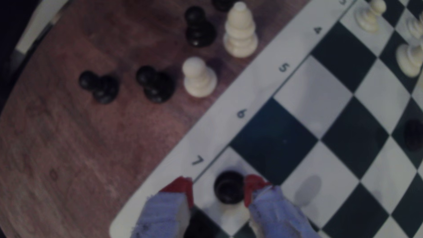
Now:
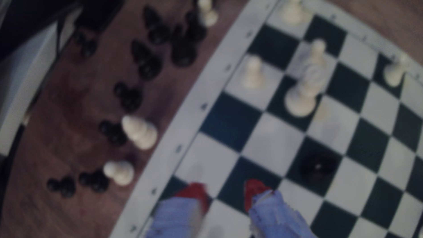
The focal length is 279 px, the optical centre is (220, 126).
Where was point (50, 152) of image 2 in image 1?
[92, 43]
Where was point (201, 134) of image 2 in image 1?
[313, 59]
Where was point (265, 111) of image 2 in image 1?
[379, 57]
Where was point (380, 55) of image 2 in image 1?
out of view
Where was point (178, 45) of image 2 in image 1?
out of view
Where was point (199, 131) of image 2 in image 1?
[310, 54]
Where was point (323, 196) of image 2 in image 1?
[417, 168]
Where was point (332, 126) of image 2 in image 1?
out of view
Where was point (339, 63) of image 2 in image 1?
out of view
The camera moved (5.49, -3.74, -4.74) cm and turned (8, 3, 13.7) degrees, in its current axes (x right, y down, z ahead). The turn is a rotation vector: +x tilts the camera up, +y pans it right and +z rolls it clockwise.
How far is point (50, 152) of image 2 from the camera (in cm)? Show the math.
Same point in image 1: (92, 43)
Lens distortion: too large to triangulate
Estimated depth ≈ 22.0 cm
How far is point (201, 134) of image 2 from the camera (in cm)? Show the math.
Same point in image 1: (313, 59)
Lens distortion: too large to triangulate
Estimated depth ≈ 21.4 cm
